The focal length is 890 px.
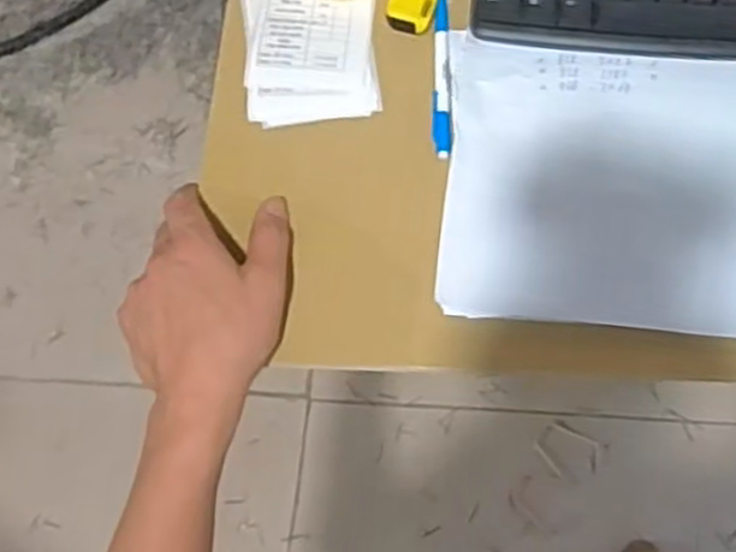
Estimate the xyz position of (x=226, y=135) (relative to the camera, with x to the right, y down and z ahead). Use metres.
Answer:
(-0.090, -0.092, 0.597)

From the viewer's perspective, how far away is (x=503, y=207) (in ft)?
1.807

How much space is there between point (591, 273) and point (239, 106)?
0.839 ft

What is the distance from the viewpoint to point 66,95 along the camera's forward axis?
1.916 meters

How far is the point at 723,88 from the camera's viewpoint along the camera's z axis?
56.5 cm

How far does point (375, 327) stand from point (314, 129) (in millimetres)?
147

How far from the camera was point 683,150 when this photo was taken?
550mm

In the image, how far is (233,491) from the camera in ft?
5.312

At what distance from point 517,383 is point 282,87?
106.2 cm

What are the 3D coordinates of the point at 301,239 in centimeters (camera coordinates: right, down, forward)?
(-4.0, -2.2, 56.9)

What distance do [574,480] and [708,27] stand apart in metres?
1.087

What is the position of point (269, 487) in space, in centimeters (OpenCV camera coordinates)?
(-17.2, 38.3, 161.7)

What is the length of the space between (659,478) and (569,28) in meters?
1.125

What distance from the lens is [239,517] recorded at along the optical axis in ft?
5.244

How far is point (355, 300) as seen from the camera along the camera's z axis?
547mm

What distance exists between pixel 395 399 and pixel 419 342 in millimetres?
1084

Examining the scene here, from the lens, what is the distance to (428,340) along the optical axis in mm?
531

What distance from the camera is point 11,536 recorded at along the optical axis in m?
1.629
